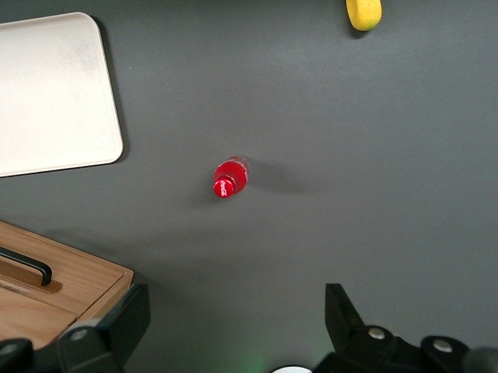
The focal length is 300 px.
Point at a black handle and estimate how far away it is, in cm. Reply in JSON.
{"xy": [29, 261], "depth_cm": 50.0}
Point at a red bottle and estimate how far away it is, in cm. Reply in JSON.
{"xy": [230, 179], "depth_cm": 40.9}
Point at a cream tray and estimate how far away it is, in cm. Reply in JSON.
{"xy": [55, 93], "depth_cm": 56.2}
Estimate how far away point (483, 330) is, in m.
0.63
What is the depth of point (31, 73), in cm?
55.6
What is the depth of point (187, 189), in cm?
59.1
